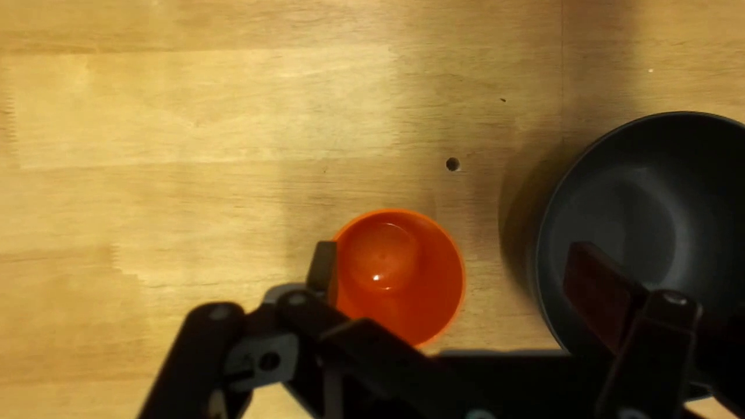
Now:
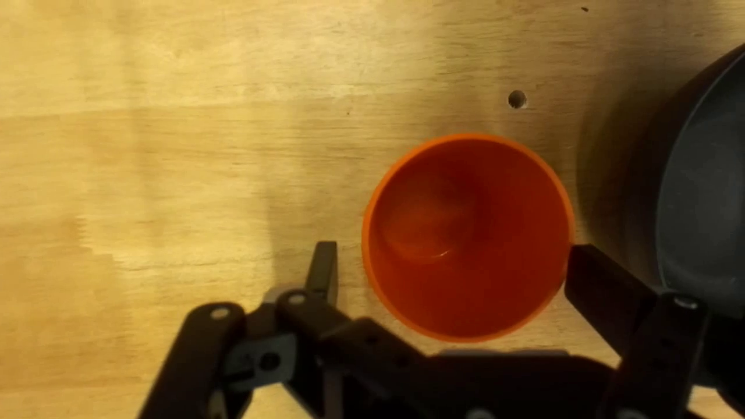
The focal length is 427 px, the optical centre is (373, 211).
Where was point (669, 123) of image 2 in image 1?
[545, 191]
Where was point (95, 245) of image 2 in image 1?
[124, 267]
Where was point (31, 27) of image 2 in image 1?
[88, 101]
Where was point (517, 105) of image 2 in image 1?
[453, 168]
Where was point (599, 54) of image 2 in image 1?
[513, 133]
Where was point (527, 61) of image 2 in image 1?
[459, 136]
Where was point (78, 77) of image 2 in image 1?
[121, 139]
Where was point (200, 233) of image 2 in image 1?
[207, 259]
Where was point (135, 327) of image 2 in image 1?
[151, 333]
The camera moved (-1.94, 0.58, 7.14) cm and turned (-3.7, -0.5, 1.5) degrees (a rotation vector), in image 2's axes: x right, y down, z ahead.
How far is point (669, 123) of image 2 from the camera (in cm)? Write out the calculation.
Match in image 1: (545, 191)
Lens distortion: small
Without the rotation = (545, 191) rotated by (3.7, 0.5, -1.5) degrees = (549, 159)
Shift in x = 549 − 669 = -120 px
Pixels from centre = 549 − 373 = 176 px
Depth = (focal length × move right − pixels from centre × move ahead) ÷ shift = (427 × (-1.94) − 176 × 7.14) ÷ (-120) = (-828.38 − 1256.64) ÷ (-120) = -2085.02 ÷ (-120) = 17.4 cm
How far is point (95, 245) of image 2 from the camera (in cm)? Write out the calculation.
Match in image 1: (124, 267)
Lens distortion: small
Without the rotation = (124, 267) rotated by (3.7, 0.5, -1.5) degrees = (132, 245)
Shift in x = 132 − 95 = 37 px
Pixels from centre = 132 − 373 = -241 px
Depth = (focal length × move right − pixels from centre × move ahead) ÷ shift = (427 × (-1.94) − (-241) × 7.14) ÷ 37 = (-828.38 − (-1720.74)) ÷ 37 = 892.36 ÷ 37 = 24.1 cm
